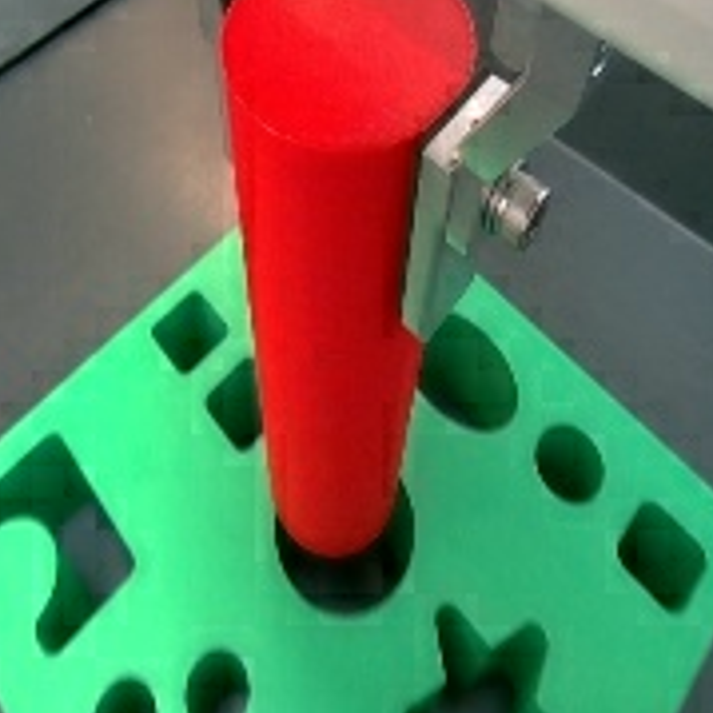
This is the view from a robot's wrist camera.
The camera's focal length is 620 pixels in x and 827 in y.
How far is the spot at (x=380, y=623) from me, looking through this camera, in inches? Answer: ~8.8 inches
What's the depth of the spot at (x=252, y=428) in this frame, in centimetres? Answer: ~30.1 centimetres
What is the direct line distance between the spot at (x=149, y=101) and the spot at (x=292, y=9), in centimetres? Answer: ~33.4 centimetres
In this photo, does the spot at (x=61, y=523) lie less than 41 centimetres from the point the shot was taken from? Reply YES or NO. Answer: YES
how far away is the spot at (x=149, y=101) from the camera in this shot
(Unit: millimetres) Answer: ~417 millimetres
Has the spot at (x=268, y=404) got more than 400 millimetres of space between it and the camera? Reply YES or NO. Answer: NO
